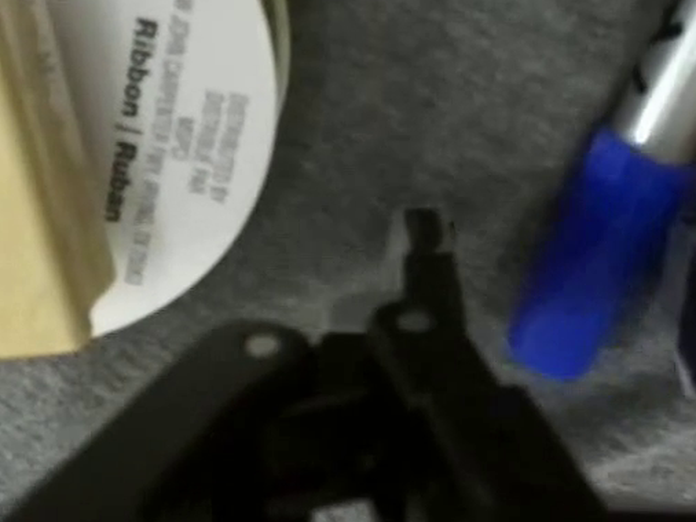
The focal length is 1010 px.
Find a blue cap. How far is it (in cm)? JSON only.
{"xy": [629, 193], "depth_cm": 16.9}
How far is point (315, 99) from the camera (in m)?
0.172
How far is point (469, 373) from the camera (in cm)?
11.0
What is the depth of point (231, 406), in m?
0.106
